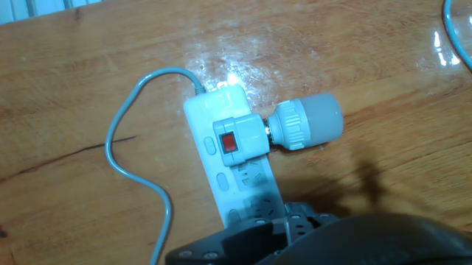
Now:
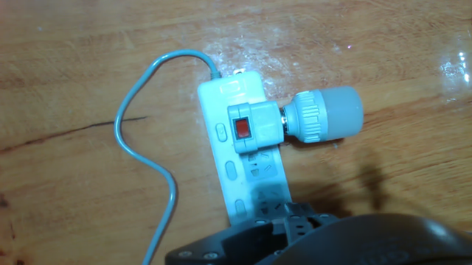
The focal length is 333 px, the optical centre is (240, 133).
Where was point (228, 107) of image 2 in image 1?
[214, 123]
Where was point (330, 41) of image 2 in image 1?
[307, 48]
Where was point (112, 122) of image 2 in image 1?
[103, 144]
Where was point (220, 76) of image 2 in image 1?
[205, 90]
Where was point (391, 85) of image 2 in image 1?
[369, 85]
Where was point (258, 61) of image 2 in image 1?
[240, 72]
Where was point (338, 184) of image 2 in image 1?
[327, 184]
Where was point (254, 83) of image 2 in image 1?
[237, 96]
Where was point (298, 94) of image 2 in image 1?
[280, 104]
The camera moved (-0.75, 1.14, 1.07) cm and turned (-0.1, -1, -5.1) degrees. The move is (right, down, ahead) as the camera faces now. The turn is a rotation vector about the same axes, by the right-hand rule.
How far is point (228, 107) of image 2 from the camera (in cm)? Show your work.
In image 1: (214, 123)
Lens distortion: small
Without the rotation = (214, 123) rotated by (0.1, 1, 5.1) degrees = (221, 120)
Shift in y = 120 - 107 = 13 px
Pixels from centre = 120 - 133 = -13 px
Depth = (focal length * move down - pixels from centre * move ahead) / shift = (333 * 1.14 - (-13) * 1.07) / 13 = (379.62 - (-13.91)) / 13 = 393.53 / 13 = 30.3 cm
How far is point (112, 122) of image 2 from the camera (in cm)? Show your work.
In image 1: (103, 144)
Lens distortion: small
Without the rotation = (103, 144) rotated by (0.1, 1, 5.1) degrees = (109, 131)
Shift in y = 131 - 122 = 9 px, too small to triangulate
Estimated depth ≈ 39.0 cm
